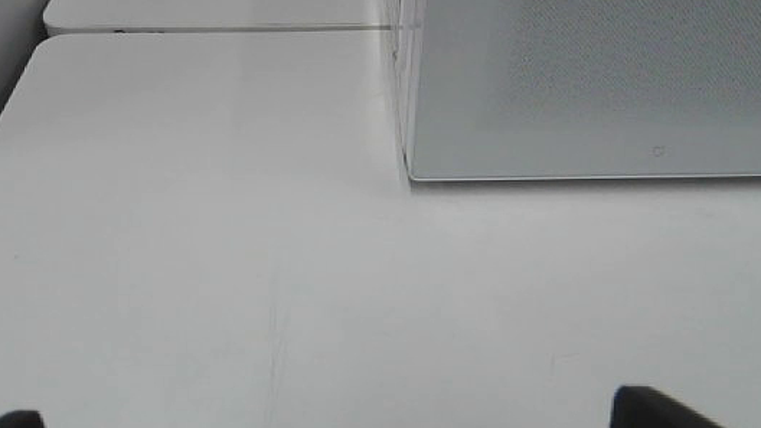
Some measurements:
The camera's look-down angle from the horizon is 44 deg.
